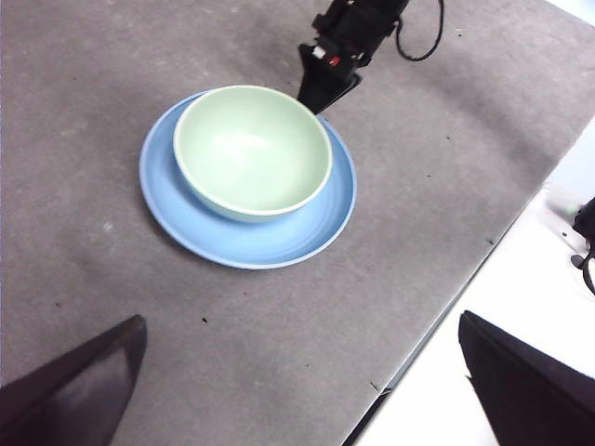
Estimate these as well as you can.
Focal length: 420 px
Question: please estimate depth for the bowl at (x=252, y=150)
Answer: 451 millimeters

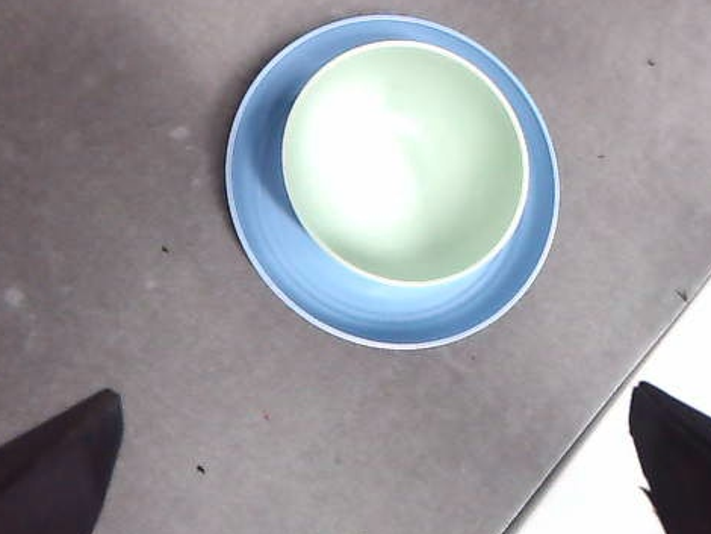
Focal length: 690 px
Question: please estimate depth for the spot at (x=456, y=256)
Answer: 383 millimeters

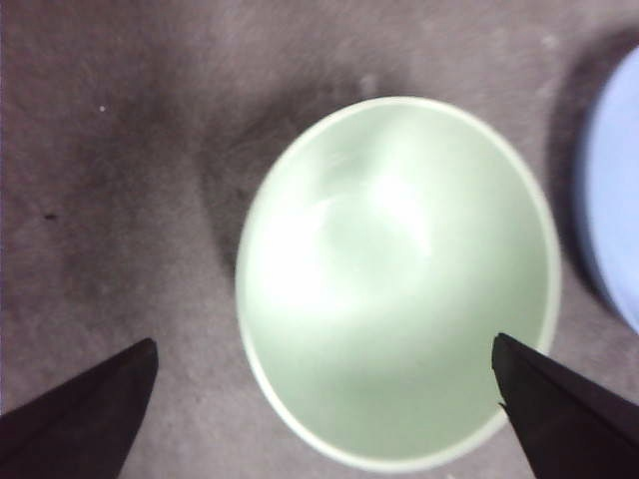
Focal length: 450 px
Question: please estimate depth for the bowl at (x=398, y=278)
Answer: 225 millimeters

